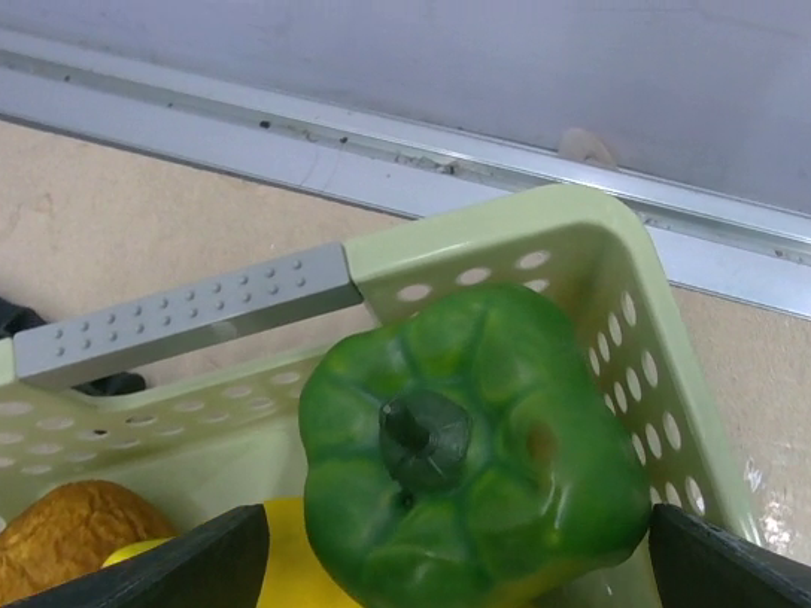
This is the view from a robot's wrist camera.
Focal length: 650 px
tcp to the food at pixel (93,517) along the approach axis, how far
Close to 2.3 cm.

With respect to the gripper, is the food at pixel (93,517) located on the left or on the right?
Easy: left.

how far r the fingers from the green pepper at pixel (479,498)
approx 2.7 cm

